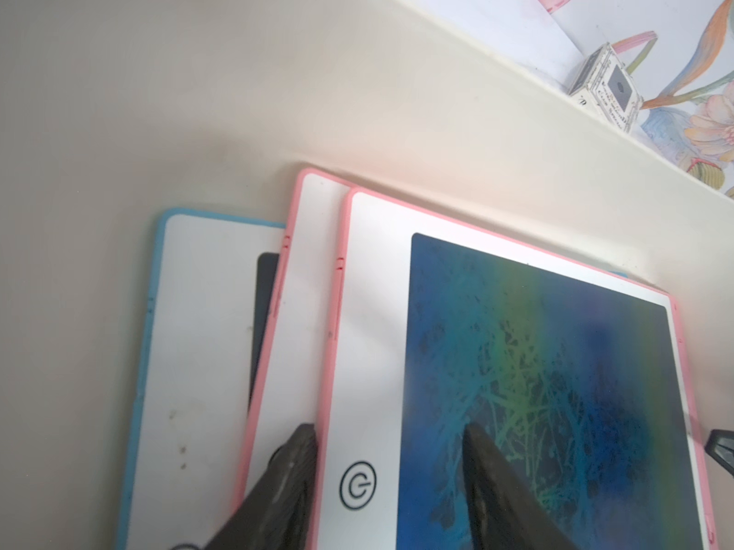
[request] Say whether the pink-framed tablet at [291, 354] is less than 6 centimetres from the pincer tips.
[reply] yes
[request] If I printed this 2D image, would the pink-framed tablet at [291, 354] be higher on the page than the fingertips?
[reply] yes
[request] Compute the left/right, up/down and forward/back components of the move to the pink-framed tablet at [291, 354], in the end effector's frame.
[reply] 3.2 centimetres to the left, 2.1 centimetres up and 1.4 centimetres forward
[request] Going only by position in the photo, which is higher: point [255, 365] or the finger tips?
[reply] point [255, 365]
